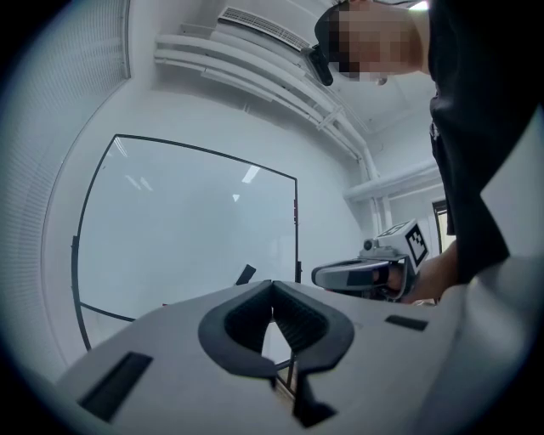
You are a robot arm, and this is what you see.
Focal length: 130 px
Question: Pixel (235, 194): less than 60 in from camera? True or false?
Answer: True.

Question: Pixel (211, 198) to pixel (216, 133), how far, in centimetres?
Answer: approx 81.7 cm

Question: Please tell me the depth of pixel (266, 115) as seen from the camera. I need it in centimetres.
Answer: Looks like 136.6 cm.

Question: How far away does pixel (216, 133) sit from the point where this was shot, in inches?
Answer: Depth: 39.9 in.

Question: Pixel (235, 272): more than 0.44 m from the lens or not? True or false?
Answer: True.

